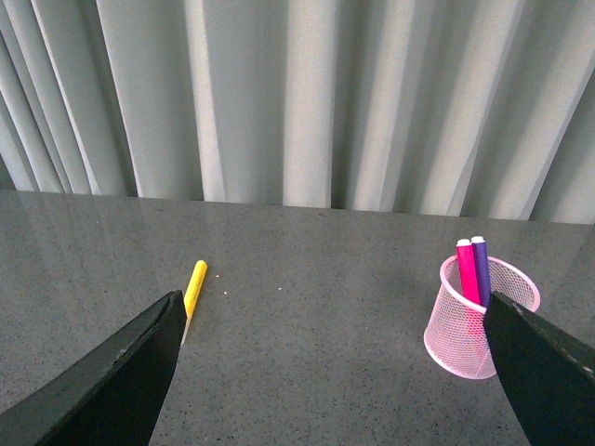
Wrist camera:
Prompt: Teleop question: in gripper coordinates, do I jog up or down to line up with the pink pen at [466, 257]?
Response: For pointing at the pink pen at [466, 257], the required vertical shift in the gripper's own frame is down.

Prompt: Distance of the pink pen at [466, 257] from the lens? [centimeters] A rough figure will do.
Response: I'd estimate 35 cm.

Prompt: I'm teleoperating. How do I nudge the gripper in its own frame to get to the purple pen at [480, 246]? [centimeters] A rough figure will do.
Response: The fingertips will meet the purple pen at [480, 246] after a gripper-frame move of 17 cm right, 12 cm down and 22 cm forward.

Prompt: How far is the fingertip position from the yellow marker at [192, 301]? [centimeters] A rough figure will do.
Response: Estimated at 37 cm.

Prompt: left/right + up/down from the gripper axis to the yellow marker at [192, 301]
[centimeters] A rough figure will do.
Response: The gripper should go 13 cm left and 22 cm down.

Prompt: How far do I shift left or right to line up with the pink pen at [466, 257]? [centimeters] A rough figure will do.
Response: I'd say 15 cm right.

